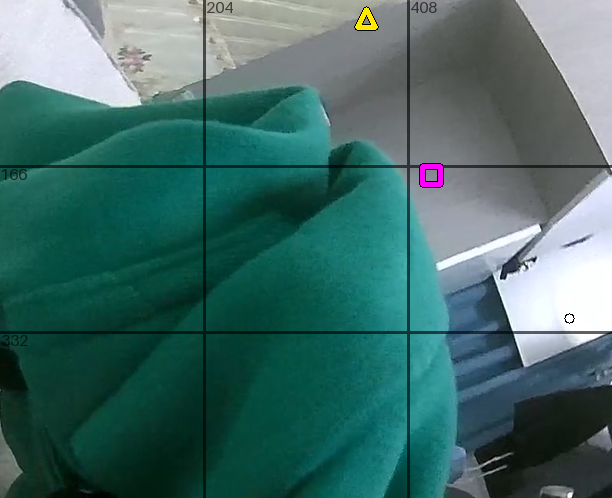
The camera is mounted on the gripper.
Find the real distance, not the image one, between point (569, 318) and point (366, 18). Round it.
1.5 m
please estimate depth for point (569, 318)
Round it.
2.1 m
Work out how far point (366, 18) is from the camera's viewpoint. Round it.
1.1 m
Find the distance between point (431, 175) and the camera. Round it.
1.4 m
